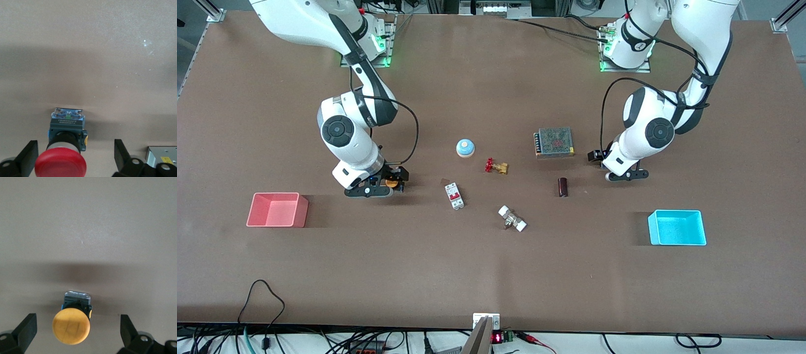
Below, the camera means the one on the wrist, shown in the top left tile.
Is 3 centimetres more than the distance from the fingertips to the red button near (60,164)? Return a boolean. False
